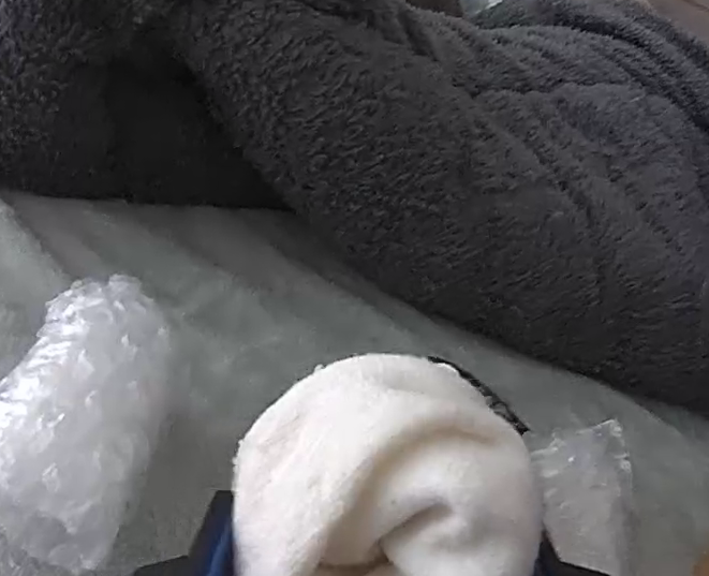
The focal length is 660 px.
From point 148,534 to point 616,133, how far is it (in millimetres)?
300

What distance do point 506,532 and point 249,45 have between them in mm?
168

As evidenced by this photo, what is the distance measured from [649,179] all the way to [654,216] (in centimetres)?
2.4

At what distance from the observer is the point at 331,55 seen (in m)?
0.209

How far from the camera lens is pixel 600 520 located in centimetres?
13.6

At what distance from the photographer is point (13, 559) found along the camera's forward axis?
11.0 centimetres

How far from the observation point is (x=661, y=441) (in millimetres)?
278

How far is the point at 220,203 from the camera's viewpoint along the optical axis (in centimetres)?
27.7

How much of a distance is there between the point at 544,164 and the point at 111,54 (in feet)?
0.626

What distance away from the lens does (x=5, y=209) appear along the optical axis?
0.201m

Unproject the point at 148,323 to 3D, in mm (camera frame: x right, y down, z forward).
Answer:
(-47, 8, 144)

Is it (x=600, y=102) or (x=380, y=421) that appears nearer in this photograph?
(x=380, y=421)

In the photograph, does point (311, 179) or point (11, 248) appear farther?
point (311, 179)

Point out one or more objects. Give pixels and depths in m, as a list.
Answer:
- white cloth roll (387, 552): 0.091 m

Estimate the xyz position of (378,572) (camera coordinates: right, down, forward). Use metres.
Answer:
(0.003, 0.042, 0.092)

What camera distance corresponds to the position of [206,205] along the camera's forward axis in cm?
27.5

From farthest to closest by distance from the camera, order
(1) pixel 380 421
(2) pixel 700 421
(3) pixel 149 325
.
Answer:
1. (2) pixel 700 421
2. (3) pixel 149 325
3. (1) pixel 380 421

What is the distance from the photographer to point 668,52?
413mm
